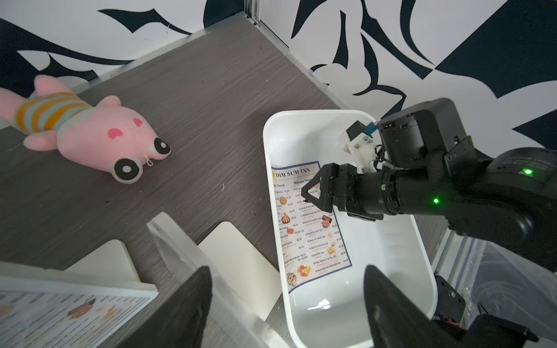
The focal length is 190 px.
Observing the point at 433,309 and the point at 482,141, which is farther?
the point at 482,141

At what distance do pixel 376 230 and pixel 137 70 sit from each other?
58.3cm

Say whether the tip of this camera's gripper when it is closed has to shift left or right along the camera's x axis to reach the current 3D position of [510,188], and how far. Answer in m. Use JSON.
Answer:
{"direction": "right", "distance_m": 0.171}

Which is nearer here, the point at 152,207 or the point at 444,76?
the point at 152,207

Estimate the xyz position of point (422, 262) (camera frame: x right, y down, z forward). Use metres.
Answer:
(0.231, 0.149, 0.323)

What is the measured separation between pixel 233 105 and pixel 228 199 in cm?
19.9

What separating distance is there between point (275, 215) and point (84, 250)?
287 mm

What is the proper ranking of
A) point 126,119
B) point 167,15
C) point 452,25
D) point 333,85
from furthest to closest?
point 333,85 > point 167,15 > point 452,25 > point 126,119

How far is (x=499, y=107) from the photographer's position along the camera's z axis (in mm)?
340

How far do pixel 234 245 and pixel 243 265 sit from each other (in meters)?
0.033

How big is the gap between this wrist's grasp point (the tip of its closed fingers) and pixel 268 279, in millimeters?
261

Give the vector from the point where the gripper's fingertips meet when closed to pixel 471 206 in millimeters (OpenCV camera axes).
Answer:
(157, -20, 68)

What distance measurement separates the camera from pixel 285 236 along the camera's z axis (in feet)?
1.156

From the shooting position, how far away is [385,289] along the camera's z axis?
76mm

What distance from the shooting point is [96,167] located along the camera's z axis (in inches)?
11.00

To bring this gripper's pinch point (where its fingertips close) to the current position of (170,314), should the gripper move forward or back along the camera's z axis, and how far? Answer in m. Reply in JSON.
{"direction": "back", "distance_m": 0.030}

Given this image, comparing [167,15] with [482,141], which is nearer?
[482,141]

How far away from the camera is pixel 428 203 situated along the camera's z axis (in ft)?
0.671

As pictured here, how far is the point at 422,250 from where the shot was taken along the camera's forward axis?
1.067 ft

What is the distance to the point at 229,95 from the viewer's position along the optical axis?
438 millimetres

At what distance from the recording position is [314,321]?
0.310 m

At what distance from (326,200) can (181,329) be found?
0.237 metres

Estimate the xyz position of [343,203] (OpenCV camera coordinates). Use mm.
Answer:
(84, 47, 274)

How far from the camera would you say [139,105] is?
386 millimetres

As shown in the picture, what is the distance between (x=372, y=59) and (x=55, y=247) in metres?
0.648

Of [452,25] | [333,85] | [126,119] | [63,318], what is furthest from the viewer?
[333,85]

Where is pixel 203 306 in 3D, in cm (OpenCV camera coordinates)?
(-3.6, 5.9, 8.8)
